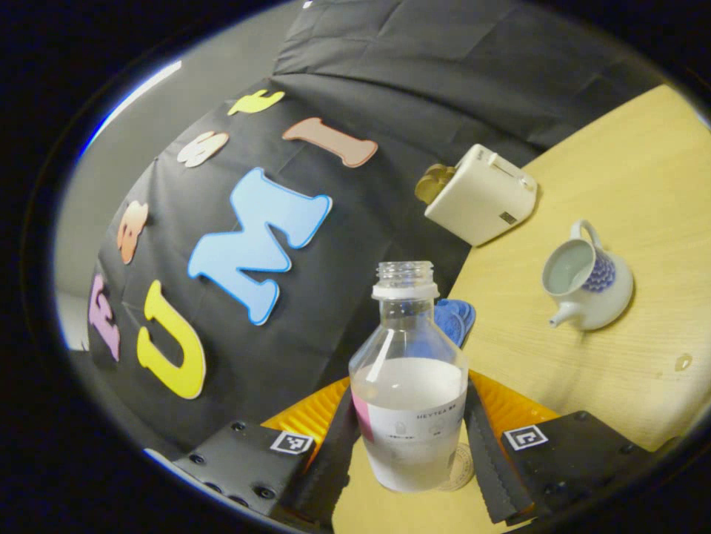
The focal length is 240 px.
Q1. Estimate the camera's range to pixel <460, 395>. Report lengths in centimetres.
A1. 8.9 cm

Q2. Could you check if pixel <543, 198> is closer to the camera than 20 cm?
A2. No

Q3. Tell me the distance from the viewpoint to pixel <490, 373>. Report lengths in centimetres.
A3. 22.6 cm

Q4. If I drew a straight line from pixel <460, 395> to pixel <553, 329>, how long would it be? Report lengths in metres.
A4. 0.172 m

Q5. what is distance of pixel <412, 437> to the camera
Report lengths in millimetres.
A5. 82 mm

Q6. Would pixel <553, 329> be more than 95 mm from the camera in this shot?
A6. Yes

